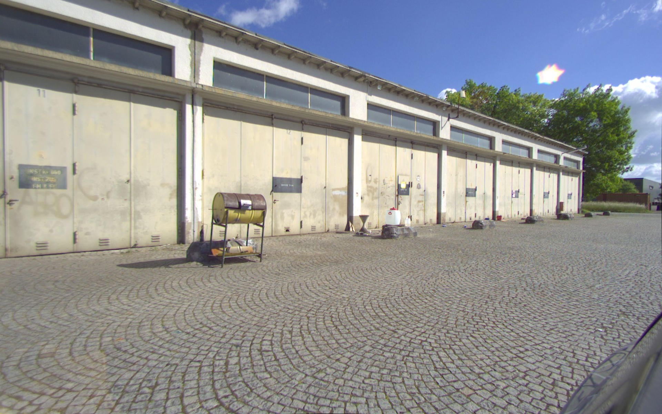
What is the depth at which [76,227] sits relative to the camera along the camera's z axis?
7.41 meters

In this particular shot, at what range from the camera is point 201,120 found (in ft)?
29.6

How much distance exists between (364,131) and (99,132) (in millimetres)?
8518

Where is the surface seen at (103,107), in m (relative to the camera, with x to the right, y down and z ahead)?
(-4.98, -2.06, 7.63)

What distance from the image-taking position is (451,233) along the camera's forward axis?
12227 mm

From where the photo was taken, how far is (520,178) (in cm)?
2269

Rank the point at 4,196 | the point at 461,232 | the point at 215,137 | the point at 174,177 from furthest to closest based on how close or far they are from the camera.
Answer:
the point at 461,232 → the point at 215,137 → the point at 174,177 → the point at 4,196

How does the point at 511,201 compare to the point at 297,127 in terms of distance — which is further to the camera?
the point at 511,201

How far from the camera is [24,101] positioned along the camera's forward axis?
268 inches

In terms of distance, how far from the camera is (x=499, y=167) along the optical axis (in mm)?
20392

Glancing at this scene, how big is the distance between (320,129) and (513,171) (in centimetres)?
1581

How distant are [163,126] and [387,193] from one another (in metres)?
8.67

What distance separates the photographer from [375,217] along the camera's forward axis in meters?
13.6

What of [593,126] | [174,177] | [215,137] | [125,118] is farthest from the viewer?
[593,126]

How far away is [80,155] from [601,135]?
150 feet

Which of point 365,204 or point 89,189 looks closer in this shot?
point 89,189

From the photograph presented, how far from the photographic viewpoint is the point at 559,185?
28.0 metres

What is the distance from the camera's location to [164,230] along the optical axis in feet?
28.1

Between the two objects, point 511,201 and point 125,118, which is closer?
point 125,118

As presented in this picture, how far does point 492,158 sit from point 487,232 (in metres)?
8.97

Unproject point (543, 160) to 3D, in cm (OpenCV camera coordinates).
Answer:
(1578, -299, 2493)

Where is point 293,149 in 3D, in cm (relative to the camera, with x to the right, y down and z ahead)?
(-107, -166, 1099)

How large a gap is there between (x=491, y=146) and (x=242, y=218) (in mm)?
18232
